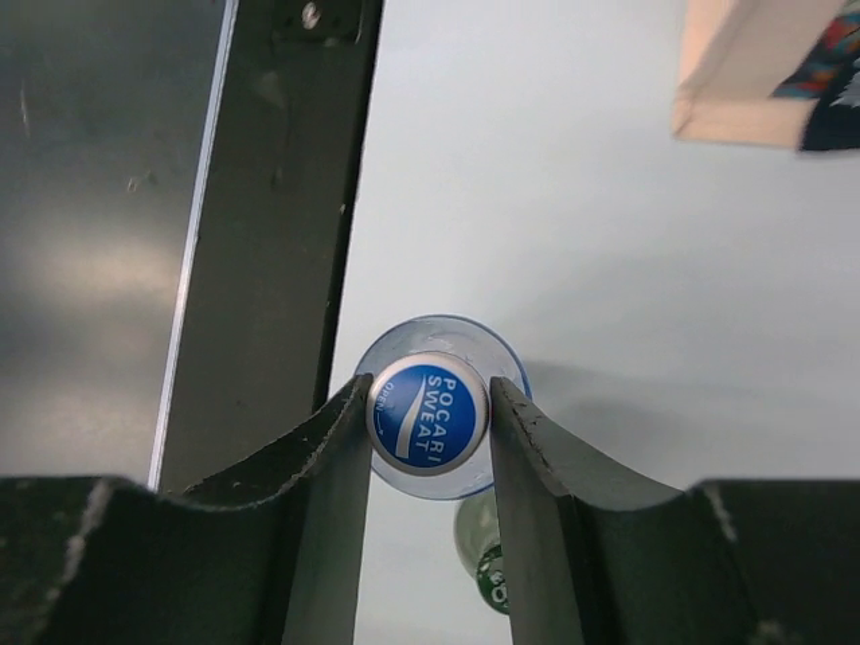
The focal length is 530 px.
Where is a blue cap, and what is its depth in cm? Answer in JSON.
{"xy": [427, 402], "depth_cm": 12.6}
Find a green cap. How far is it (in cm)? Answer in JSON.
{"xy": [491, 565], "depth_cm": 20.0}
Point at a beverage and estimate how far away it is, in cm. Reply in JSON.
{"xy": [434, 363], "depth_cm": 12.8}
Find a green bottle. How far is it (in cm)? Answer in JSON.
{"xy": [476, 523], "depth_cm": 23.2}
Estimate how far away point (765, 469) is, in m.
0.335
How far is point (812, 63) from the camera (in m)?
0.293
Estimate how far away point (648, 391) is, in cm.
35.1
